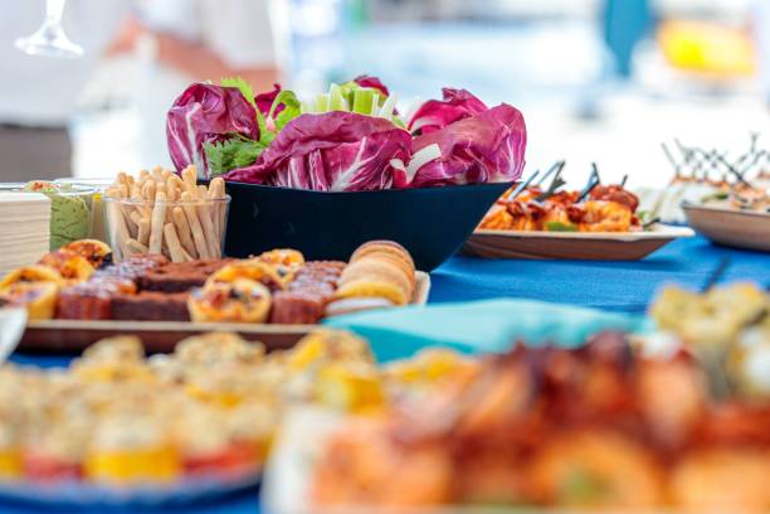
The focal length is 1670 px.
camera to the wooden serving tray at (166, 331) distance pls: I'd say 1.044 m.
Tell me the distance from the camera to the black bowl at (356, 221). 1.310 m or so.
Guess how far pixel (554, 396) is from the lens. 0.812 m.
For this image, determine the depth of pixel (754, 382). I'd say 0.878 m.
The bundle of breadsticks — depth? 1.246 m or so.
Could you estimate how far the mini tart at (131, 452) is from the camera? Around 0.813 m.
